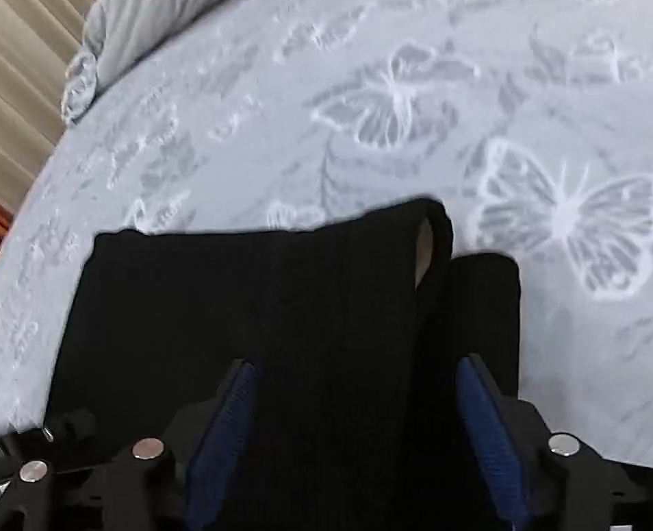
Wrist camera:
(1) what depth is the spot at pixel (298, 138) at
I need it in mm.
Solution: The depth is 344 mm.
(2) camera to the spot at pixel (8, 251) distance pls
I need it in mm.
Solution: I'd say 714 mm.
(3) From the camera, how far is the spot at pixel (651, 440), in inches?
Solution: About 4.8 in.
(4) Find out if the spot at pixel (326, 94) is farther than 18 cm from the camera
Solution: yes
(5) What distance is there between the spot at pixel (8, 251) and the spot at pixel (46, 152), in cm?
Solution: Looks like 107.4 cm.
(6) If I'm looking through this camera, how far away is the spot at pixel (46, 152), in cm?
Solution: Roughly 151.1 cm from the viewpoint.
